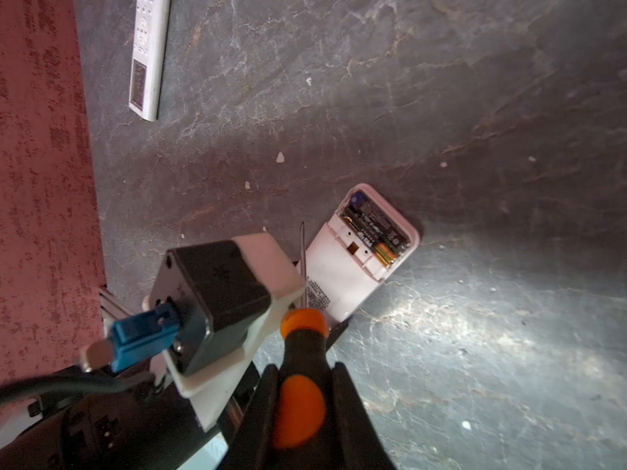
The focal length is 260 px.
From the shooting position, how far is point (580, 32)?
118mm

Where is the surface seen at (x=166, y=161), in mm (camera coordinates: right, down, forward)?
(-193, -90, 335)

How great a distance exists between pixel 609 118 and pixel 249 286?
16.2 centimetres

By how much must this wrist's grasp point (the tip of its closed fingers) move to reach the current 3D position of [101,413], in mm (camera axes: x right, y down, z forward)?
(-96, 32, 29)

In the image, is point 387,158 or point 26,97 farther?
point 26,97

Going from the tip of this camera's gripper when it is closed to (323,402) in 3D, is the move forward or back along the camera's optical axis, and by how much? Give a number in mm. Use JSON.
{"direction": "back", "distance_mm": 23}

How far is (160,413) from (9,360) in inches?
24.94

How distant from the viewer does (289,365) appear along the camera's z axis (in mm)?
83

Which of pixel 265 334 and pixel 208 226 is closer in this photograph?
pixel 265 334

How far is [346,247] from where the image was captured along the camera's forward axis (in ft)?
0.59

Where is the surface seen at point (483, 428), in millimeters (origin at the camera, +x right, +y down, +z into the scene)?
(100, 106, 164)

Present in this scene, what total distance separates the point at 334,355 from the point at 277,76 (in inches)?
8.65

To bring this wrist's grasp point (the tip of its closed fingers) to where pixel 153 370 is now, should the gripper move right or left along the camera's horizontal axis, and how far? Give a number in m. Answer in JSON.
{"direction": "left", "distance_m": 0.053}

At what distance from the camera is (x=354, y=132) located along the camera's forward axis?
0.600 feet

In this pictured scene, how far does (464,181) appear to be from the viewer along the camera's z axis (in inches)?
5.93

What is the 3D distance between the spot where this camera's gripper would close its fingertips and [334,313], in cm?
10.0

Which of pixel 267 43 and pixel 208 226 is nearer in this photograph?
pixel 267 43

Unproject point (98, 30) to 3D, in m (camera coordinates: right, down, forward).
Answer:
(-0.352, -0.313, 0.406)

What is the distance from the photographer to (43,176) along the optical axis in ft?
1.62

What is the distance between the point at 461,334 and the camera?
0.16 m

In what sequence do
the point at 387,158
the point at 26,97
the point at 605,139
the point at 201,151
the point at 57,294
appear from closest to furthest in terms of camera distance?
1. the point at 605,139
2. the point at 387,158
3. the point at 201,151
4. the point at 26,97
5. the point at 57,294

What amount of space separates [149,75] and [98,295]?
0.52 metres

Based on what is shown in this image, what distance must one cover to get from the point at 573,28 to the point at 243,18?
0.741ft

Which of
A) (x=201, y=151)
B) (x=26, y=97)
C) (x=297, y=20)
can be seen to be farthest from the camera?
(x=26, y=97)

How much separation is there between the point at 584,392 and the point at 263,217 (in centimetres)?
22.6

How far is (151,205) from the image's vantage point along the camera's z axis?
0.38 meters

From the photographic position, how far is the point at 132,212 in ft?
1.39
